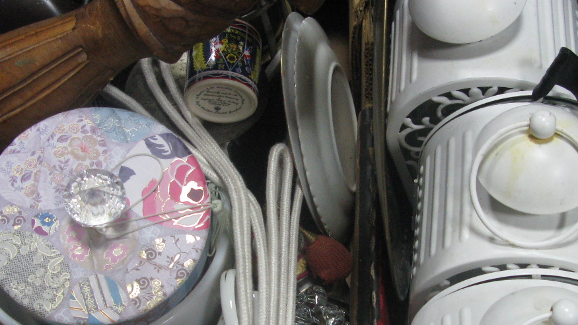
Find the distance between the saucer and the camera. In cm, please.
73.3

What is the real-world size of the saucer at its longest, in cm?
16.9

